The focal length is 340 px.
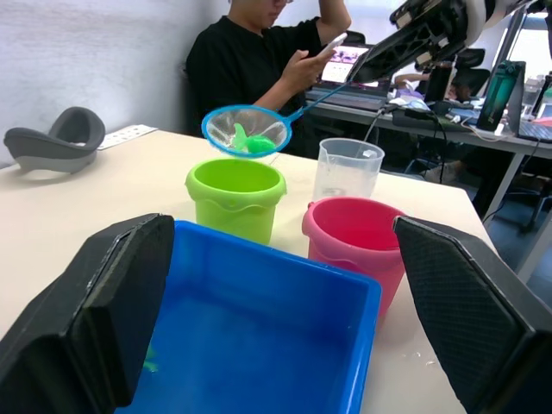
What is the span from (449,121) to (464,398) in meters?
1.366

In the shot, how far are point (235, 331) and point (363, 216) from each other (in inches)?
7.52

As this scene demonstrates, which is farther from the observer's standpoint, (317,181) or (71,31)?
(71,31)

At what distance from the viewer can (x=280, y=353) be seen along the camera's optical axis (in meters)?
0.288

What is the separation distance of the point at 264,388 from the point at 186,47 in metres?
1.092

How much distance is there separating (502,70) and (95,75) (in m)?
1.253

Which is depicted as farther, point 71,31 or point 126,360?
point 71,31

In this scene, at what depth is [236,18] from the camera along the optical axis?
99.5cm

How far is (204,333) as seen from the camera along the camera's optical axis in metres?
0.302

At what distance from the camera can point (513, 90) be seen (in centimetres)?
115.5

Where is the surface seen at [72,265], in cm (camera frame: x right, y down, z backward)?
(-3.8, 1.2, -6.5)

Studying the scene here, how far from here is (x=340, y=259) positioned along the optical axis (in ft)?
0.972

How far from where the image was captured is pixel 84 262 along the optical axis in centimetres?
6.6

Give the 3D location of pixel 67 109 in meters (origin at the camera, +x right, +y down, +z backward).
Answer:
(-0.415, -0.193, -0.688)

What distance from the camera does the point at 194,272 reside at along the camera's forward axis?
329 millimetres

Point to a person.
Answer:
[266, 52]

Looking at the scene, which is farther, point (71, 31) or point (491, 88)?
point (491, 88)

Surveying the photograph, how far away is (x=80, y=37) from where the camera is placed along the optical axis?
0.725m
